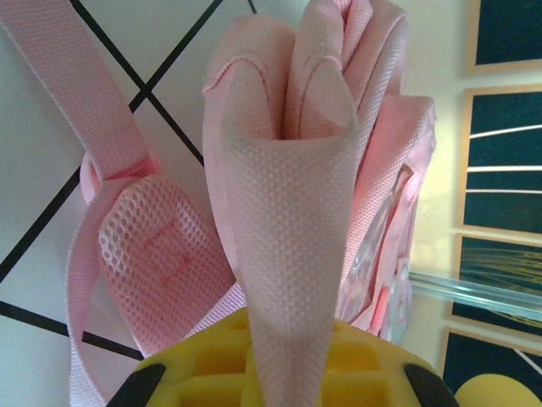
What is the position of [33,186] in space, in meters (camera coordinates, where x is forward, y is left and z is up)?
(0.115, 0.082, 0.007)

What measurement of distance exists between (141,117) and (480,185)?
567 mm

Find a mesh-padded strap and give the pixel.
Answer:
(161, 254)

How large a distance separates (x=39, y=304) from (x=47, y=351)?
0.76 inches

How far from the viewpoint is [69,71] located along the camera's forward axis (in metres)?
0.117

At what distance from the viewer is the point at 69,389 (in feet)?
0.435

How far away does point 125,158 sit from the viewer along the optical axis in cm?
13.3

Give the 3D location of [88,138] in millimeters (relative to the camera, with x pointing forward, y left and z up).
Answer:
(122, 66, 25)

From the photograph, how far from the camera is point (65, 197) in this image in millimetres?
124

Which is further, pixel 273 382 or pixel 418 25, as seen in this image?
pixel 418 25

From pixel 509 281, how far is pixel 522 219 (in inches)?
9.94

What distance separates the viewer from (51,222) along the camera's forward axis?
4.77 inches

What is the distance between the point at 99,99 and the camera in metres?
0.125

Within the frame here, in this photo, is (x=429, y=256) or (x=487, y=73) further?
(x=429, y=256)

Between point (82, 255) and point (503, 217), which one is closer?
point (82, 255)

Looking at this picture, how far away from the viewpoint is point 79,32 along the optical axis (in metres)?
0.119

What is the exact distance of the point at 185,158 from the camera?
0.568 ft

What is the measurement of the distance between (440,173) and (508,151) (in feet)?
0.340
